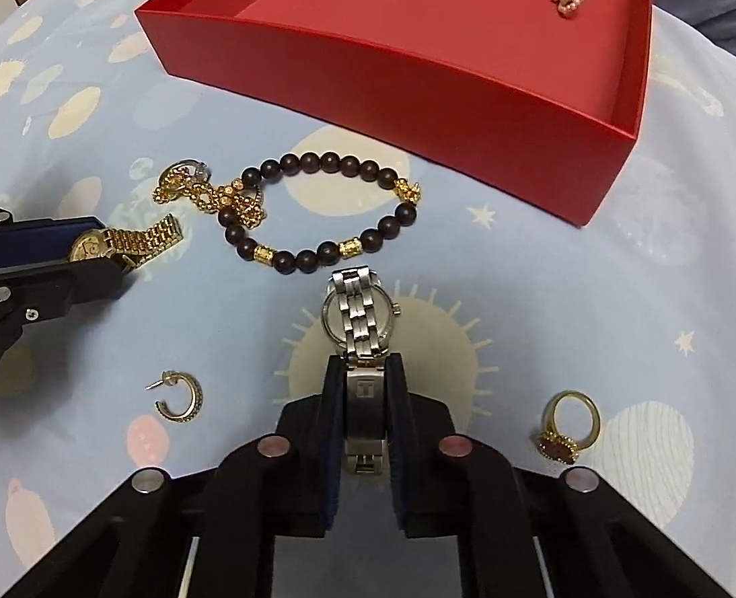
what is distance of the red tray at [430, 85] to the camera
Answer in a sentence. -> It's roughly 4.7 inches from the lens.
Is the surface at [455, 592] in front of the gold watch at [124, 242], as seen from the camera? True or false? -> true
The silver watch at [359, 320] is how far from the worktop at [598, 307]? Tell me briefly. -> About 3.3 inches, straight-line.
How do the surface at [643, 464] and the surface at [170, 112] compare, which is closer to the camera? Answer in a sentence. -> Pretty sure it's the surface at [643, 464].
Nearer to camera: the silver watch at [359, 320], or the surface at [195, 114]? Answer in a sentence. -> The silver watch at [359, 320] sits closer.
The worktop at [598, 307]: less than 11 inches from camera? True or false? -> true
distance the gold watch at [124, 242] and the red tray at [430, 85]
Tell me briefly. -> Estimated: 5.1 inches.
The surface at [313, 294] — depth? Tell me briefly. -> Estimated at 5.6 inches.
